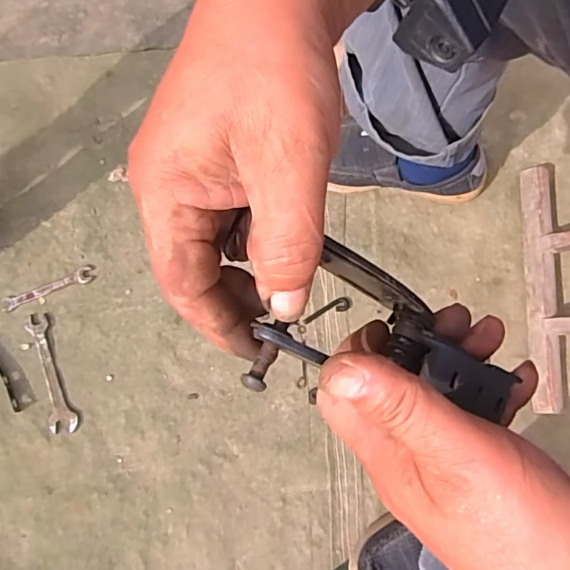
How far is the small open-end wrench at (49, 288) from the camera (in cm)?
66.4
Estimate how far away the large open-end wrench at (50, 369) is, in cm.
63.7
